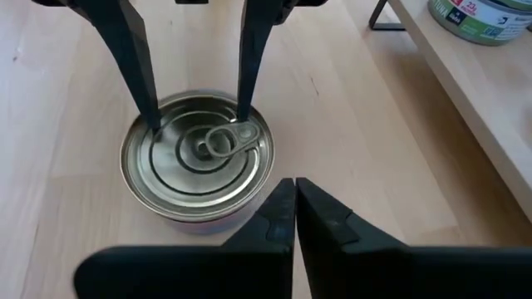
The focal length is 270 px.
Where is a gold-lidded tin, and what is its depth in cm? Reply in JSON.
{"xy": [193, 186], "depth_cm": 16.0}
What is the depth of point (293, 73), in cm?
26.3
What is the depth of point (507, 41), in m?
0.241
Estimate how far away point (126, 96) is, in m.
0.224
